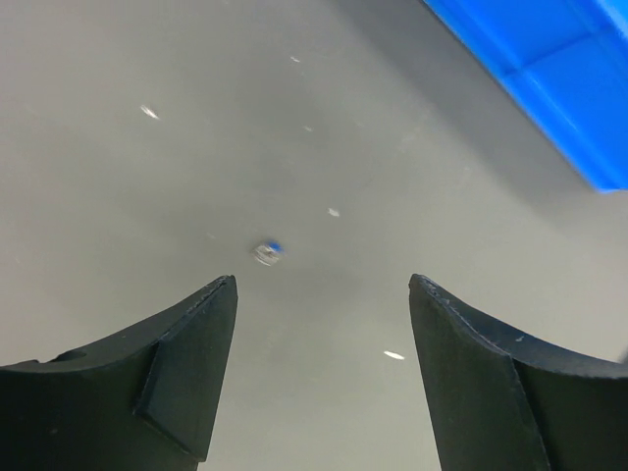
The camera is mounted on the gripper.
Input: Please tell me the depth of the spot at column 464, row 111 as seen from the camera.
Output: about 201 millimetres
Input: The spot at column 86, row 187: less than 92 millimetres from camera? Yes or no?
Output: no
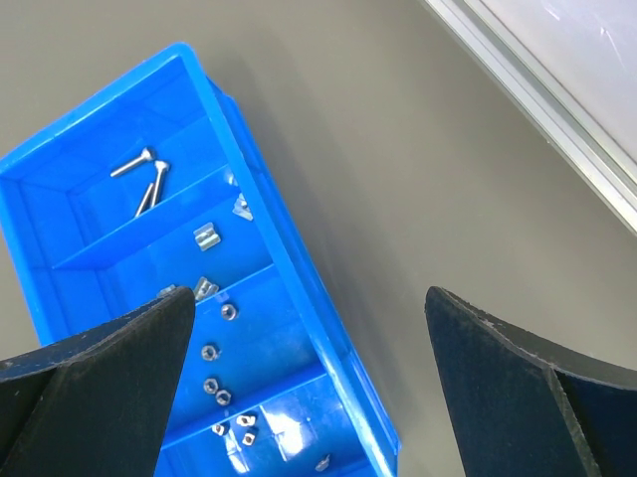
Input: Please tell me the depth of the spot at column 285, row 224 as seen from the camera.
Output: about 294 millimetres
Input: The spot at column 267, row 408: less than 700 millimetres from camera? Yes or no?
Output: yes
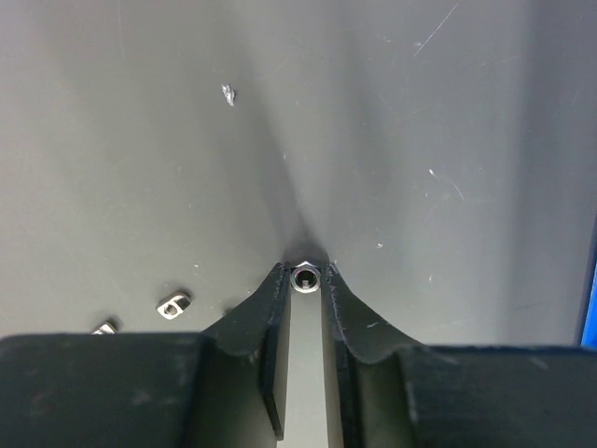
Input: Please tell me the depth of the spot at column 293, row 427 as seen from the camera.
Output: about 188 millimetres
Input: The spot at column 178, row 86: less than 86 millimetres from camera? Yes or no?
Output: no
